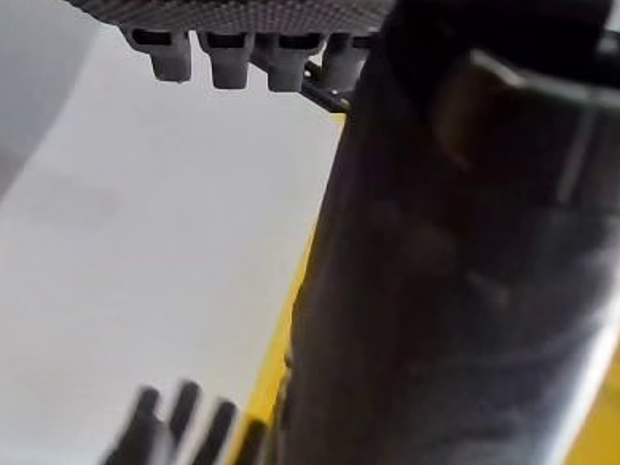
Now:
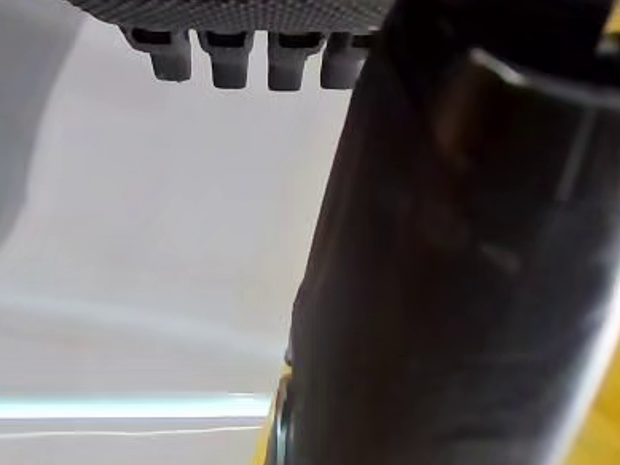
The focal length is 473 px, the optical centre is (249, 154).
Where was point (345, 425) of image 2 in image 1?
on the gripper
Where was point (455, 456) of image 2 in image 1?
on the gripper
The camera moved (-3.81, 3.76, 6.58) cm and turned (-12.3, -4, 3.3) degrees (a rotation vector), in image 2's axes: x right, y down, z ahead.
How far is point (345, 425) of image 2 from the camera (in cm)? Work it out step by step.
Match in image 1: it moves with the camera, so can't triangulate
Estimated depth ≈ 6.1 cm
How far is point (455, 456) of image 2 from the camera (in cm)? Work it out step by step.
Match in image 1: it moves with the camera, so can't triangulate
Estimated depth ≈ 5.6 cm
